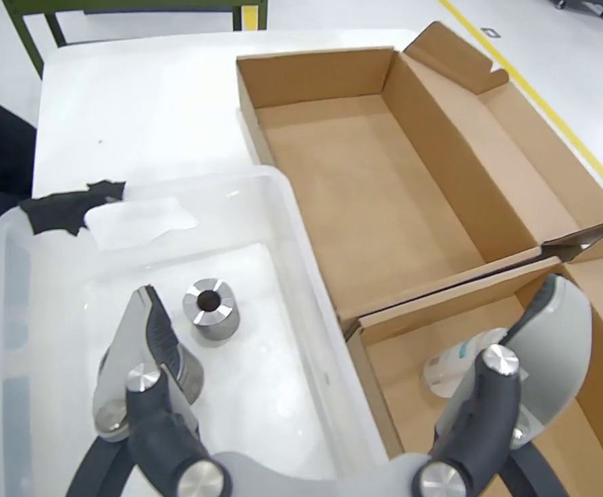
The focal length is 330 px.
From where the picture was taken, point (213, 169) is about 15.1 in away.
Point (207, 101) and the tub located at (312, 273) sit about 13.0 in from each other.
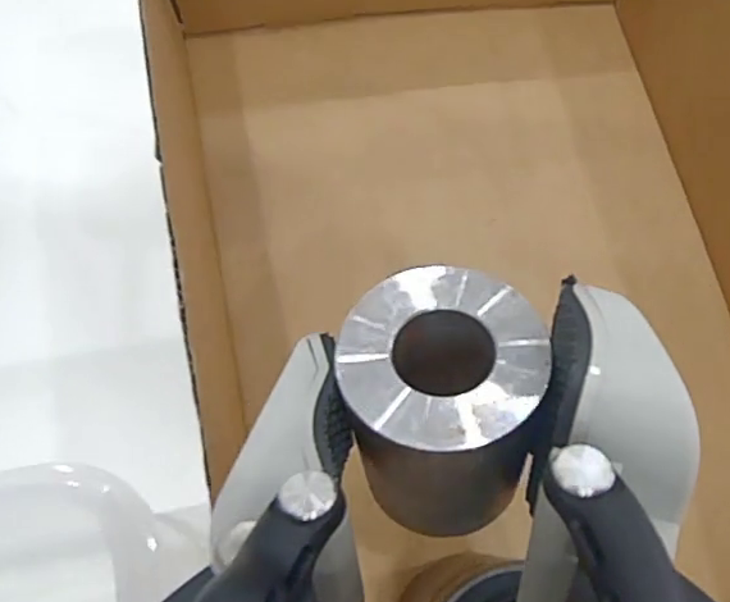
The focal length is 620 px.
From where the picture was taken, point (46, 566) is about 8.2 in away.
Point (658, 571) and point (46, 566) sit about 8.0 in from each other.
